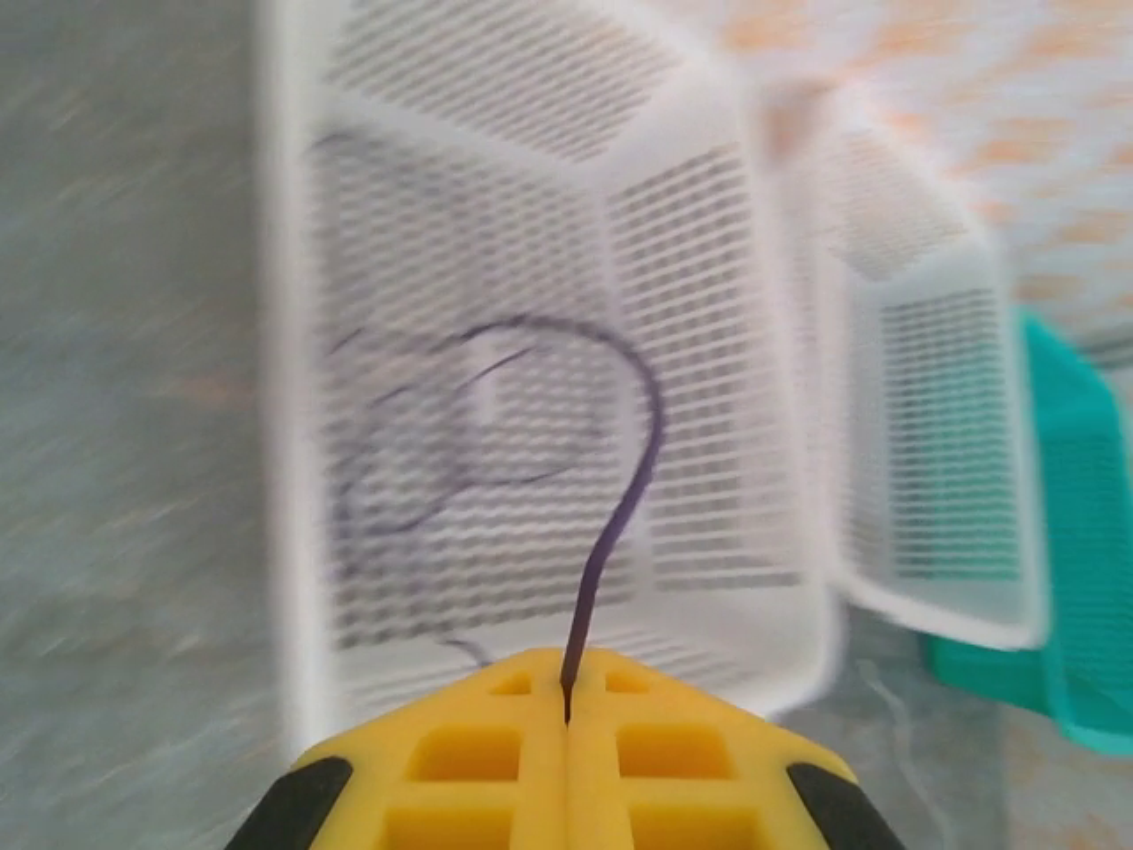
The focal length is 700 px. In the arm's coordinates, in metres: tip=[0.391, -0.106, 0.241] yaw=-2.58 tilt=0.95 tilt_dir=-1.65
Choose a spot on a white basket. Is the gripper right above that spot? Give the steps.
White basket: pixel (482, 160)
Where the gripper would land: (196, 638)
Error right in the image ≈ 0.118 m
Error up in the image ≈ 0.257 m
Image right, in the arm's axes = (cos(yaw), sin(yaw)) = (cos(-2.58), sin(-2.58)) = (-0.846, -0.533)
Image up, in the arm's axes = (-sin(yaw), cos(yaw)) = (0.533, -0.846)
Move = error right × image right + error up × image up = 0.118 × (-0.846, -0.533) + 0.257 × (0.533, -0.846) = (0.037, -0.280) m
New position = tip + move = (0.391, -0.106) + (0.037, -0.280) = (0.428, -0.386) m
Length of the move = √(0.037² + (-0.280)²) = 0.282 m
Lined up (within 0.02 m)? 0.282 ≥ 0.02, so no
